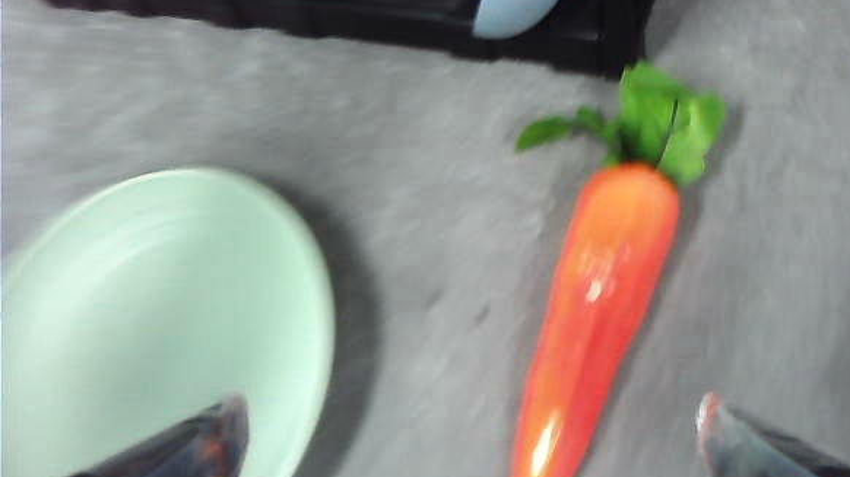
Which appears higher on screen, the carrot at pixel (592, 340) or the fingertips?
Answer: the carrot at pixel (592, 340)
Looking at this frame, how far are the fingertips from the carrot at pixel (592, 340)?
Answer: 11.4 centimeters
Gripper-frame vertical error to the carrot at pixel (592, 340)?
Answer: down 3.3 centimeters
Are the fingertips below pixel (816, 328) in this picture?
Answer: yes
